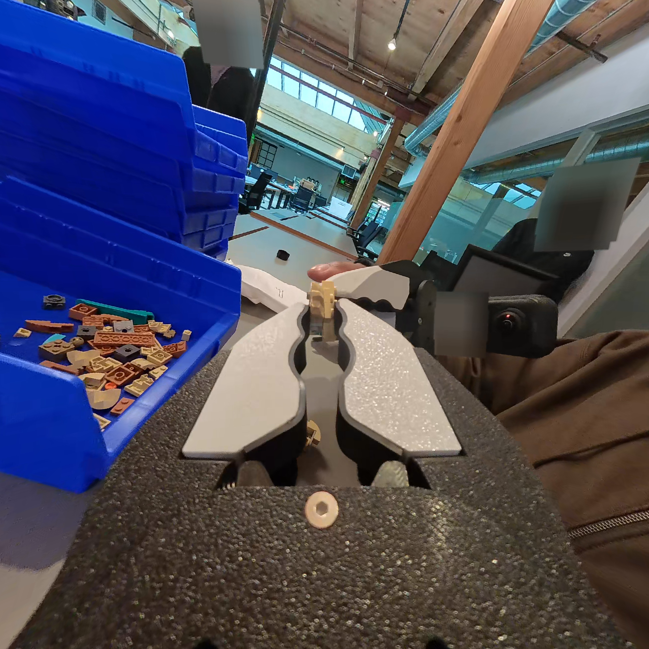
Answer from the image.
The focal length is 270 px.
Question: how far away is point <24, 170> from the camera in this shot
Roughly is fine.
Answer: 29 centimetres

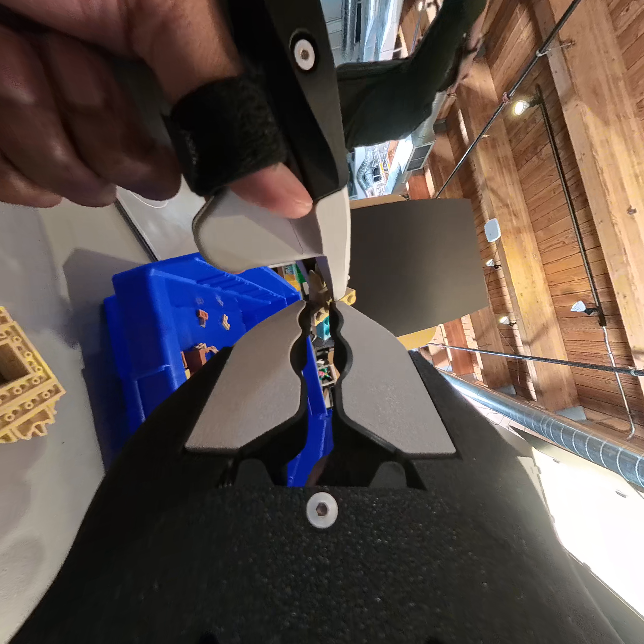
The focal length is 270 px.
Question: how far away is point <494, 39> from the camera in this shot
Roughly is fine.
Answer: 309 centimetres

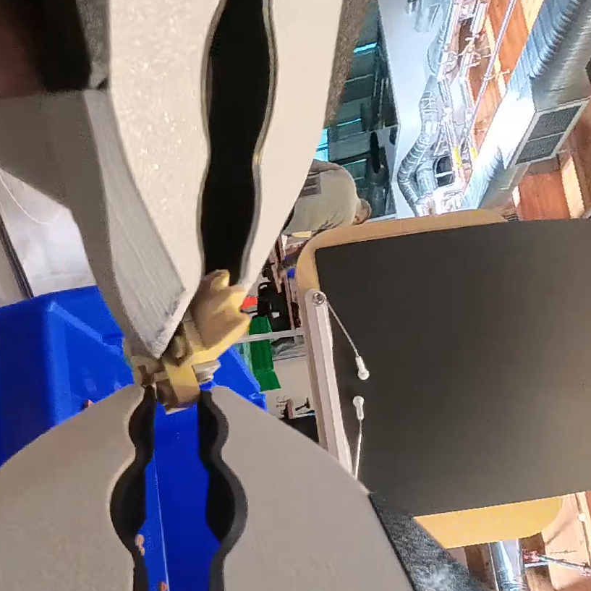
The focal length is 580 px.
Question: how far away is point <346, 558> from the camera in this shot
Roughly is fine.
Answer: 8 centimetres

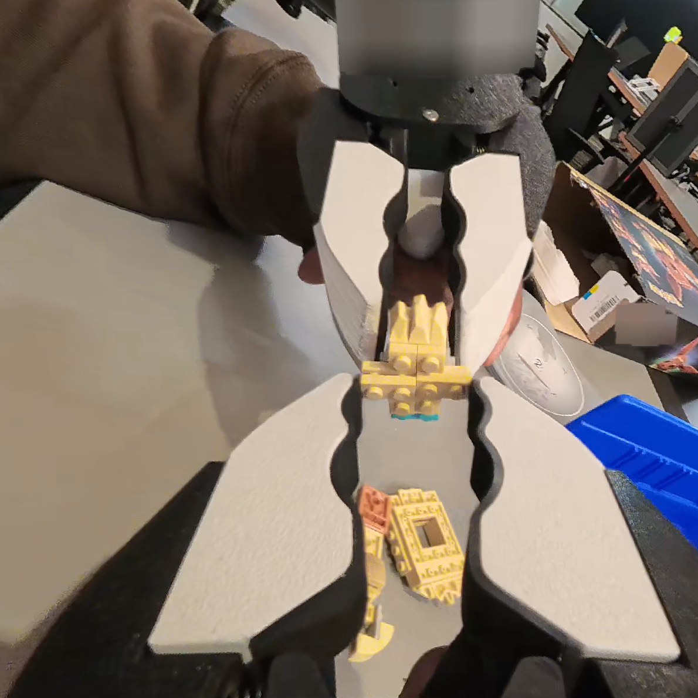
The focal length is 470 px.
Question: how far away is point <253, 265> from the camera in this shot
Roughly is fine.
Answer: 33 centimetres

